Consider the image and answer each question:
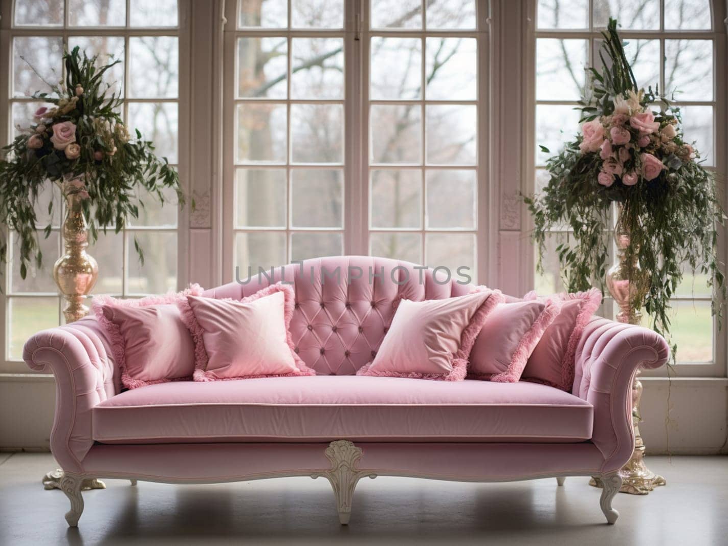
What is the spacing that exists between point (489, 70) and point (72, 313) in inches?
96.2

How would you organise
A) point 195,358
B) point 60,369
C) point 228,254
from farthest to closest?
point 228,254 > point 195,358 > point 60,369

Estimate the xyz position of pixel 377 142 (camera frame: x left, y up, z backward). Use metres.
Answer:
(-0.07, 0.71, -3.83)

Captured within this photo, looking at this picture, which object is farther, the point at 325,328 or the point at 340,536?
the point at 325,328

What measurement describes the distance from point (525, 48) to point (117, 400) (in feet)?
8.84

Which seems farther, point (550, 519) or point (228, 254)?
point (228, 254)

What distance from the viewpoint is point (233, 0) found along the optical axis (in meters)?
3.80

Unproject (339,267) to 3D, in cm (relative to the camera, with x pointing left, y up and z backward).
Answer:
(12, 3, -338)

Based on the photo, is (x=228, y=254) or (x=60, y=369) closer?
(x=60, y=369)

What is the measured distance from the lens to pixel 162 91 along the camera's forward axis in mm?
3780

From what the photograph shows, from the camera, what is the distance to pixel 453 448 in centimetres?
258

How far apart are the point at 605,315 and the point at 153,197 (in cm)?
252

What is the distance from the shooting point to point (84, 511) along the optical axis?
2747mm

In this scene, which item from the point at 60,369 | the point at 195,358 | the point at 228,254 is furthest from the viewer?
the point at 228,254

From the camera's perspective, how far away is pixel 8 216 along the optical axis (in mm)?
3628

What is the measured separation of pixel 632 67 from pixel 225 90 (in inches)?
86.8

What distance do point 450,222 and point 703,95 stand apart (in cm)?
152

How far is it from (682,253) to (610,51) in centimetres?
116

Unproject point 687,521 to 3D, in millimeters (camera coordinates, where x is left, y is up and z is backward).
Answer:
(-1227, -942, -2708)

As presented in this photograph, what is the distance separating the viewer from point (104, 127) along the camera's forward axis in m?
3.17

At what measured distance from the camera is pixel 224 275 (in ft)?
12.4

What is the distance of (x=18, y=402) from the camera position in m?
3.73

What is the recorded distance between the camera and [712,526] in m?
2.65
